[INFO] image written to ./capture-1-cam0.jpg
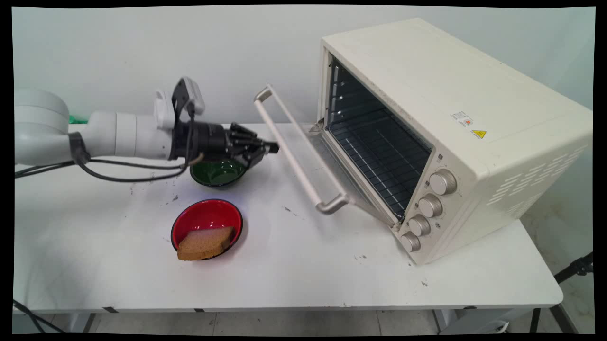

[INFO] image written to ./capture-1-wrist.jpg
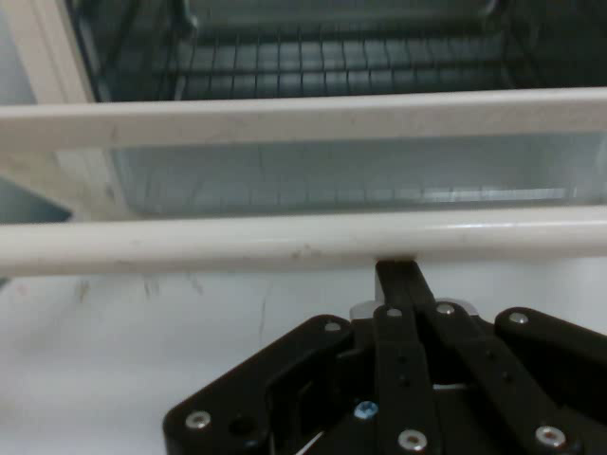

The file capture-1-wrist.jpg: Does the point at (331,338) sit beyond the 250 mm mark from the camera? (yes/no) no
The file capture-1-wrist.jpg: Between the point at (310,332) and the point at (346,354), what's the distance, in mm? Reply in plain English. A string stretched from the point at (310,332) to the point at (346,354) would measure 10 mm.
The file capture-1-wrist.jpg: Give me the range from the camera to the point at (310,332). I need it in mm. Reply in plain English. Along the camera's viewing axis, the point at (310,332) is 137 mm out.
